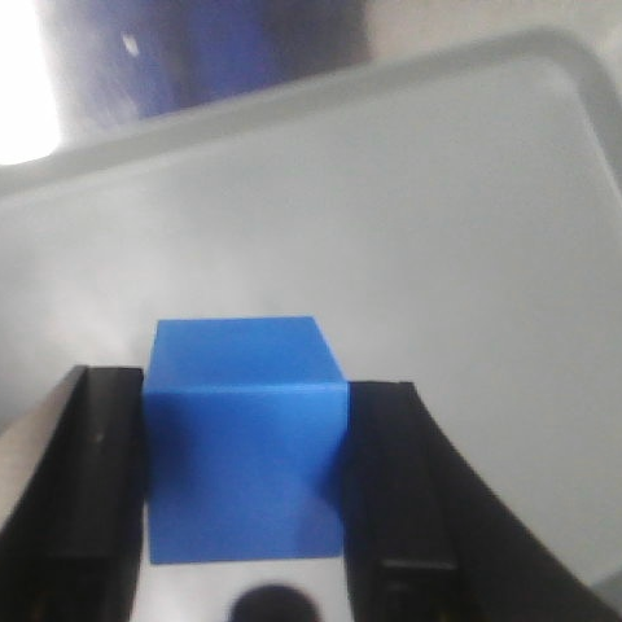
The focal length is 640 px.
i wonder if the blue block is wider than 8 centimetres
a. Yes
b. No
b. No
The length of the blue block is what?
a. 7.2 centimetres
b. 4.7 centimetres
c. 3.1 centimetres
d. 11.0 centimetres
b. 4.7 centimetres
